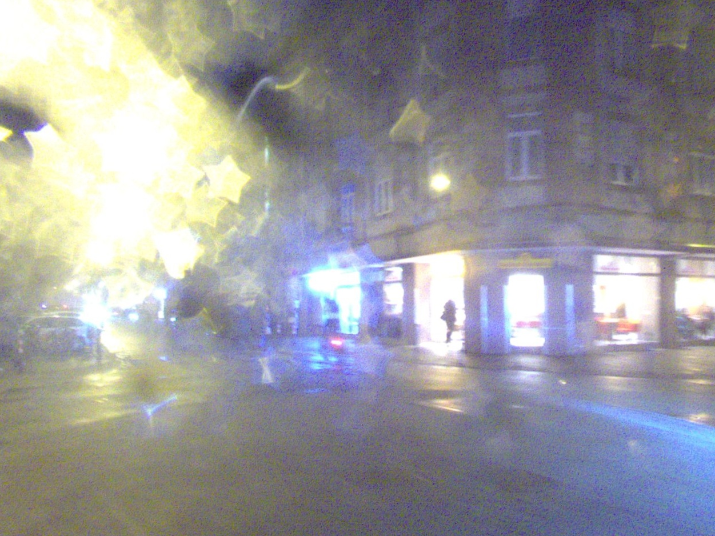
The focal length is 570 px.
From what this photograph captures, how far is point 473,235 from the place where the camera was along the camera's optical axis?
1759 centimetres

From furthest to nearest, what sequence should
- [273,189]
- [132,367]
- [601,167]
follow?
1. [273,189]
2. [132,367]
3. [601,167]

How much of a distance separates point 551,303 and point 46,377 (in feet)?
44.6

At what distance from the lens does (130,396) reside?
10.6m

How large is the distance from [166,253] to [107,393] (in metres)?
66.8

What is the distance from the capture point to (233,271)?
153ft

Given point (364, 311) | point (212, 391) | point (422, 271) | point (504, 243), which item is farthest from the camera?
point (364, 311)

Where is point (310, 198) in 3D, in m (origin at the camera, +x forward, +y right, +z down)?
(30.92, -2.49, -3.58)

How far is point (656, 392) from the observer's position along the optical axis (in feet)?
29.9

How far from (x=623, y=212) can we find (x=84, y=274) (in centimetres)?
2000

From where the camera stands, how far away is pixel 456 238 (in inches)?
725

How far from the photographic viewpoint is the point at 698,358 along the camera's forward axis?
14.7 m

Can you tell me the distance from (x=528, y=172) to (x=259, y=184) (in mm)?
25623

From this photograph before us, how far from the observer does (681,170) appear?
60.2ft

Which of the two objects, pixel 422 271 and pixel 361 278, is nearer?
pixel 422 271

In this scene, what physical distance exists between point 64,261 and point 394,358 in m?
73.1

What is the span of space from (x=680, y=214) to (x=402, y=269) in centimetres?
955

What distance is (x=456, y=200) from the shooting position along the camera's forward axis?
18.3 metres

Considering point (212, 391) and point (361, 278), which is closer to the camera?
point (212, 391)

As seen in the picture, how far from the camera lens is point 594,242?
49.1 ft

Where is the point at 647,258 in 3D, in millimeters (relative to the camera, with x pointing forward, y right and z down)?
(18124, 9522, -310)

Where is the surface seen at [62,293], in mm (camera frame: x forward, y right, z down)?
(79833, -39581, 3373)

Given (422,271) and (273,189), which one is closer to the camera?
(422,271)
